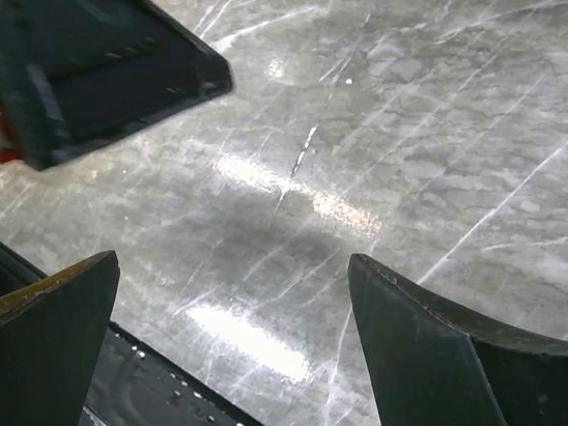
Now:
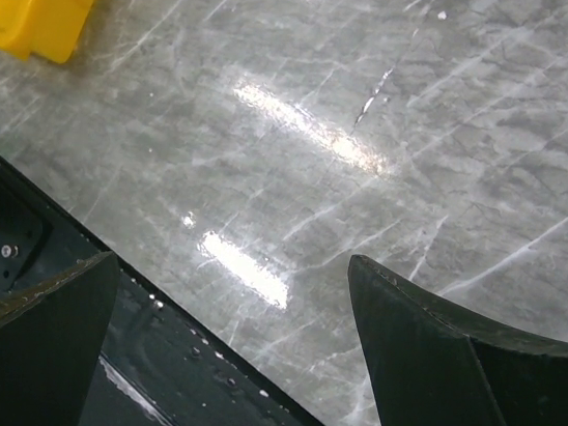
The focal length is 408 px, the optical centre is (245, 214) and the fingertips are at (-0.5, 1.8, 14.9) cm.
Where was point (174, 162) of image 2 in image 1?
[147, 225]
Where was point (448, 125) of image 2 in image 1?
[366, 166]
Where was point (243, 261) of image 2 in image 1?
[211, 304]
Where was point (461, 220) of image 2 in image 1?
[389, 242]
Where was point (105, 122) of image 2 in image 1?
[86, 199]
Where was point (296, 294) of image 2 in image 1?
[260, 327]
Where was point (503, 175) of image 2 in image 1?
[416, 200]
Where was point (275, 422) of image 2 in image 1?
out of view
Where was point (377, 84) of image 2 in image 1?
[306, 140]
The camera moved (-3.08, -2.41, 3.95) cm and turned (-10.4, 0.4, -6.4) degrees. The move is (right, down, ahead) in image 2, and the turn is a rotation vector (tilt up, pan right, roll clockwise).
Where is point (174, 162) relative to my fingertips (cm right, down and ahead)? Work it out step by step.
Same point in image 1: (147, 225)
Lens distortion: small
Corrected for the turn = (147, 225) rotated by (10.4, -0.4, 6.4) degrees = (146, 139)
Disparity in x = 146 − 174 = -28 px
Pixels from centre = 146 − 245 = -99 px
Depth = (focal length × move right − pixels from centre × move ahead) / disparity = (408 × (-3.08) − (-99) × 3.95) / (-28) = (-1256.64 − (-391.05)) / (-28) = -865.59 / (-28) = 30.9 cm
Right of the camera = (x − centre x) × depth / focal length = (174 − 245) × 30.9 / 408 = -5.4 cm
Down from the camera = (y − centre y) × depth / focal length = (162 − 214) × 30.9 / 408 = -3.9 cm
From the fingertips = (right, down, depth) − fingertips = (-5.4, -3.9, 30.9) − (-0.5, 1.8, 14.9) = (-4.9, -5.7, 16.0) cm
Would closing now pinch that exact spot? no
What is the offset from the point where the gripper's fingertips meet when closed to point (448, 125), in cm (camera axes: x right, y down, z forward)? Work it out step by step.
Same point in image 1: (366, 166)
Lens distortion: small
Corrected for the turn = (366, 166) rotated by (10.4, -0.4, 6.4) degrees = (376, 103)
Disparity in x = 376 − 448 = -72 px
Pixels from centre = 376 − 245 = 131 px
Depth = (focal length × move right − pixels from centre × move ahead) / disparity = (408 × (-3.08) − 131 × 3.95) / (-72) = (-1256.64 − 517.45) / (-72) = -1774.09 / (-72) = 24.6 cm
Right of the camera = (x − centre x) × depth / focal length = (448 − 245) × 24.6 / 408 = 12.2 cm
Down from the camera = (y − centre y) × depth / focal length = (125 − 214) × 24.6 / 408 = -5.4 cm
From the fingertips = (right, down, depth) − fingertips = (12.2, -5.4, 24.6) − (-0.5, 1.8, 14.9) = (12.7, -7.2, 9.7) cm
Would closing now pinch that exact spot? no
